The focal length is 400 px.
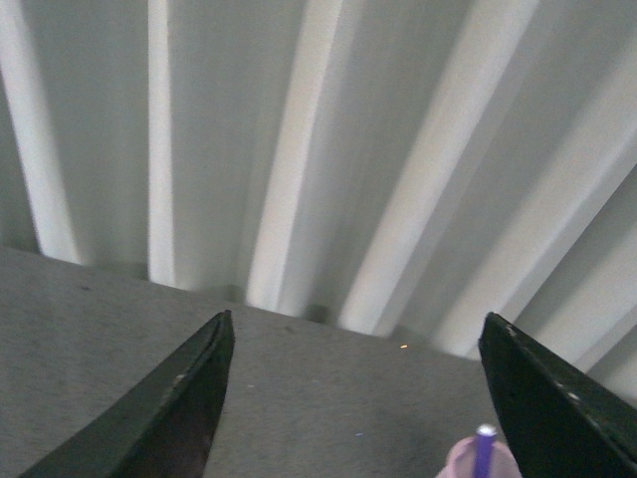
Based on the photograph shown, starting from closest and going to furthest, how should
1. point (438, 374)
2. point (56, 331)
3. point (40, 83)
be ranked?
1. point (40, 83)
2. point (56, 331)
3. point (438, 374)

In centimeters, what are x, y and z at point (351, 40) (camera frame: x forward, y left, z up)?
(37.1, -3.1, 19.2)

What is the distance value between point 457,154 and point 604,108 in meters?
0.15

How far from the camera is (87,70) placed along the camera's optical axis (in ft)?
1.43

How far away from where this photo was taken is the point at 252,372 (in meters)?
0.49

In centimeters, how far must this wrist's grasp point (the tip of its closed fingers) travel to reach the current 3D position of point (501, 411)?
3.9

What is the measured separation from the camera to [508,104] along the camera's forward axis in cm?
41.0

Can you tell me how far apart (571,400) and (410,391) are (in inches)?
19.35

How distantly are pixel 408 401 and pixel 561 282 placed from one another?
0.916ft

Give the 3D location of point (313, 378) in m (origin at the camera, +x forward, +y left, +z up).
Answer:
(0.506, 0.007, -0.171)

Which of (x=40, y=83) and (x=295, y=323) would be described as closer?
(x=40, y=83)

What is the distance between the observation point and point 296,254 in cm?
52.0

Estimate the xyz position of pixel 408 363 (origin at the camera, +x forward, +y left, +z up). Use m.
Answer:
(0.566, -0.129, -0.170)

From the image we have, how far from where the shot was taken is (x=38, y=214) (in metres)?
0.52

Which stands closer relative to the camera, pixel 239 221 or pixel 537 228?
pixel 537 228

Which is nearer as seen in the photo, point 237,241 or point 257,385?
point 257,385

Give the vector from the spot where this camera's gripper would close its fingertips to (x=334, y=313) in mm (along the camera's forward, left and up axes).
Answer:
(517, -17, -85)

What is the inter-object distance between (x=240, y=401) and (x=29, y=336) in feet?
0.86

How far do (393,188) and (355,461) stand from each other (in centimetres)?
30.8

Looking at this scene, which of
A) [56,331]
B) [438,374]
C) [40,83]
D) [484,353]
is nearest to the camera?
[484,353]

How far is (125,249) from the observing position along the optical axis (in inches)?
23.46

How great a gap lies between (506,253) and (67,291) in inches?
22.88

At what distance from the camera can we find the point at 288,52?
15.98 inches

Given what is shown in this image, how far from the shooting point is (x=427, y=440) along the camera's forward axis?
1.539 feet

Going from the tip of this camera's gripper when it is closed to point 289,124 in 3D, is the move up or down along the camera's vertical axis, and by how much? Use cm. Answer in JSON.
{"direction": "up", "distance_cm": 14.8}

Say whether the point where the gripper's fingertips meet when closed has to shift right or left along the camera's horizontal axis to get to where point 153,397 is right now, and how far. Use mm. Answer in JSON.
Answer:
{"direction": "left", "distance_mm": 38}

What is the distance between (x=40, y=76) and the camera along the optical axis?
0.41 metres
